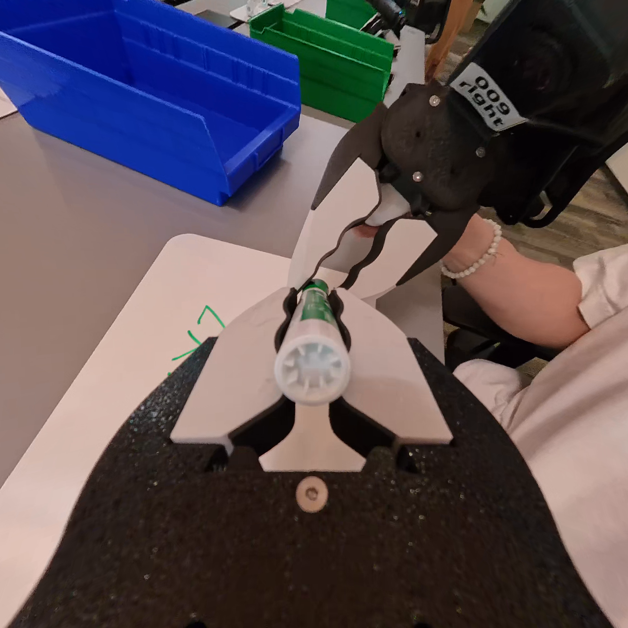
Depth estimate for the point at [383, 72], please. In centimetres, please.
50.6 centimetres
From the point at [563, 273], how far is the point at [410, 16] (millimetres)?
2784 millimetres
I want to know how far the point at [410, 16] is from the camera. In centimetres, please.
197.5 centimetres
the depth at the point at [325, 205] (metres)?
0.157 metres
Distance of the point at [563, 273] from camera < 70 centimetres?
yes
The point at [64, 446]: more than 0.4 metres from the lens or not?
no
